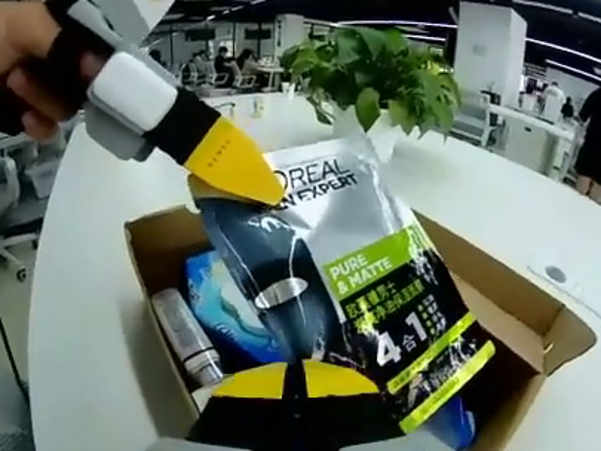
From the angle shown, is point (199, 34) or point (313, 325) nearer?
point (313, 325)

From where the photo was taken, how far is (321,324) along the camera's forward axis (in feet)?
0.438

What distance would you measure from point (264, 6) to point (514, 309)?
7.158 meters

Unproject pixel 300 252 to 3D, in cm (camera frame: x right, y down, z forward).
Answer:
(0.0, 1.2, 14.2)

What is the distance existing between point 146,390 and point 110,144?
187mm

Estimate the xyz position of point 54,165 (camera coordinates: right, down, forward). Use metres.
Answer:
(-1.829, -0.451, 1.767)

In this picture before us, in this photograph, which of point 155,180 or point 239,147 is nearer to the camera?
point 239,147

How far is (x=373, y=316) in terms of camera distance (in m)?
0.141

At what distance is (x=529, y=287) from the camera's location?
0.818 feet

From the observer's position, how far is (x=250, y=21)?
222.28 inches

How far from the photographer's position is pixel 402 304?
148 millimetres

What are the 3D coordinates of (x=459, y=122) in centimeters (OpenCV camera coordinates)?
(167.4, -108.5, 286.9)

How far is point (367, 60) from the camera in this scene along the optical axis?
498mm

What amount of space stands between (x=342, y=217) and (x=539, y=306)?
246mm

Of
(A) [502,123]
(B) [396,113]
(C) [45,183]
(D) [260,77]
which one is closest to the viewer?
(B) [396,113]

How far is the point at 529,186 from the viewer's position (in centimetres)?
64.5

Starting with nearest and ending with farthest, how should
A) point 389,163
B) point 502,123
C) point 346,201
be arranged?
point 346,201, point 389,163, point 502,123

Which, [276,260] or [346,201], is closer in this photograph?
[276,260]

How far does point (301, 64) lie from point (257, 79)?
209.40 inches

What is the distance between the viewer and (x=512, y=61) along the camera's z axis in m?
3.847

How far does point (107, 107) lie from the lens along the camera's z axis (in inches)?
3.74

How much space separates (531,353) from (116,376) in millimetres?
308

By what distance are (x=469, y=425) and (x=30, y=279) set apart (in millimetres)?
1989
